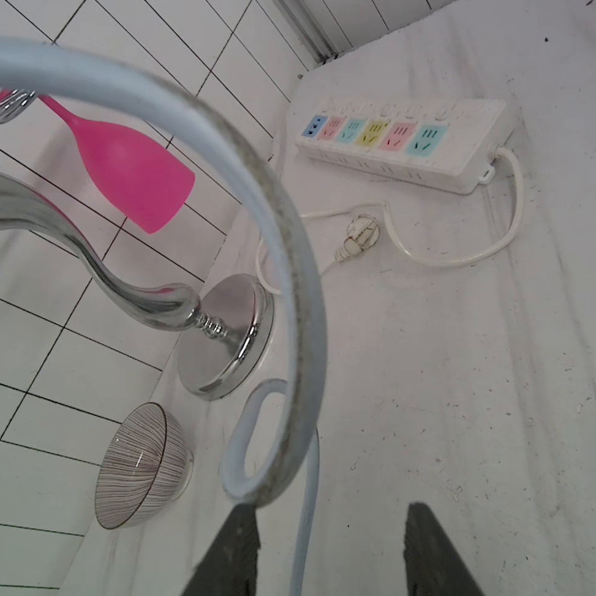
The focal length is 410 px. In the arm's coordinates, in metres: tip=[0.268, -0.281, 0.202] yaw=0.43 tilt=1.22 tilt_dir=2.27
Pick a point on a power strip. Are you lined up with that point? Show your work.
Power strip: pixel (421, 141)
Where the gripper would land, going straight down: (322, 521)
Offset right in the image ≈ 0.004 m
Offset up in the image ≈ 0.317 m
Image right, in the arm's axes = (cos(yaw), sin(yaw)) = (cos(0.43), sin(0.43)) = (0.909, 0.417)
Image up, in the arm's axes = (-sin(yaw), cos(yaw)) = (-0.417, 0.909)
Move = offset right * image right + offset up * image up = 0.004 * (0.909, 0.417) + 0.317 * (-0.417, 0.909) = (-0.129, 0.290) m
New position = tip + move = (0.268, -0.281) + (-0.129, 0.290) = (0.139, 0.009) m
Distance to move = sqrt((-0.129)^2 + 0.290^2) = 0.317 m
Lined up (within 0.02 m)? 0.317 >= 0.02, so no
